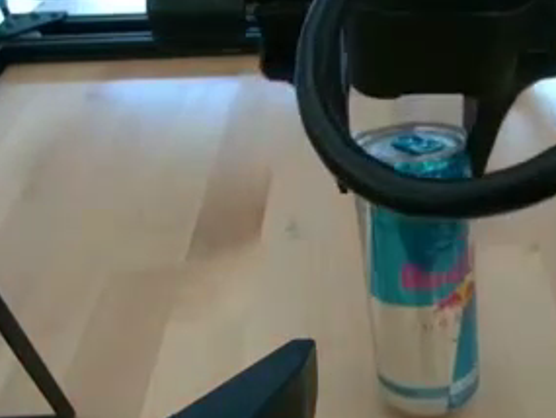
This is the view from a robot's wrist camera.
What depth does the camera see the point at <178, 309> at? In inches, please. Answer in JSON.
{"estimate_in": 15.9}
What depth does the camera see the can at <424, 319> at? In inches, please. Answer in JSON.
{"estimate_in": 10.6}
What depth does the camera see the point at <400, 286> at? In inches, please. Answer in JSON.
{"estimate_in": 10.4}
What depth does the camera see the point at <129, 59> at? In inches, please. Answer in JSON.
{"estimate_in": 27.2}
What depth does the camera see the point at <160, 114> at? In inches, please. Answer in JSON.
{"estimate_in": 23.5}
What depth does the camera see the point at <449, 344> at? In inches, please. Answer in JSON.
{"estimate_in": 10.9}
